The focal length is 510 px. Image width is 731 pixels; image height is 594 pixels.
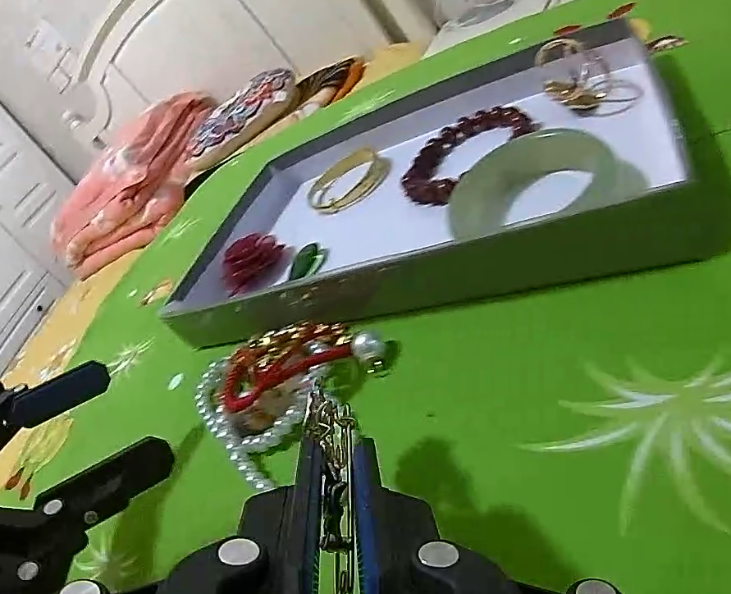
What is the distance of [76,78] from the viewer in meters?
1.686

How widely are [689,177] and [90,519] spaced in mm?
221

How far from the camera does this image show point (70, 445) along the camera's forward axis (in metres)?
0.344

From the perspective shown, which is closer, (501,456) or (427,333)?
(501,456)

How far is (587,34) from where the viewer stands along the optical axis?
0.244 m

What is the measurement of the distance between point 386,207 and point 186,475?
18.1 cm

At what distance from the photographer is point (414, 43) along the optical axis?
124.7 centimetres

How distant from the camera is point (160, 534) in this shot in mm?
205

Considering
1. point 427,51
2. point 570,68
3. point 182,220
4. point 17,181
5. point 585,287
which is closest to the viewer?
point 585,287

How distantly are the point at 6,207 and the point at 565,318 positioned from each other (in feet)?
8.564

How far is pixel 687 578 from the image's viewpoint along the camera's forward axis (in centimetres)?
8.6

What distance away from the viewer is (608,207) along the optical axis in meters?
0.143

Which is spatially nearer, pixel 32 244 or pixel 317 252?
pixel 317 252

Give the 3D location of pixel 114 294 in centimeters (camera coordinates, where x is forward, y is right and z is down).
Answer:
(54.8, -29.6, -0.6)

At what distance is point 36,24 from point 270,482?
2297mm

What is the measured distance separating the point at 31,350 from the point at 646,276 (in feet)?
6.242

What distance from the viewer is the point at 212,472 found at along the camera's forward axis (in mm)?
218

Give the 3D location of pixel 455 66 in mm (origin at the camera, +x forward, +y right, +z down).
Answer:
(413, 82, -205)

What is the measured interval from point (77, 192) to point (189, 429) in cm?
163.0

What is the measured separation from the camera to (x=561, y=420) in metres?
0.139

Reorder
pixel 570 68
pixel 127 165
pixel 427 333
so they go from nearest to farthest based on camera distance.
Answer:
1. pixel 427 333
2. pixel 570 68
3. pixel 127 165

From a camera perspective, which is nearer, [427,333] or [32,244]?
[427,333]

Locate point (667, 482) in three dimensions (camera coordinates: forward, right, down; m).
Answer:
(0.106, 0.078, 0.045)
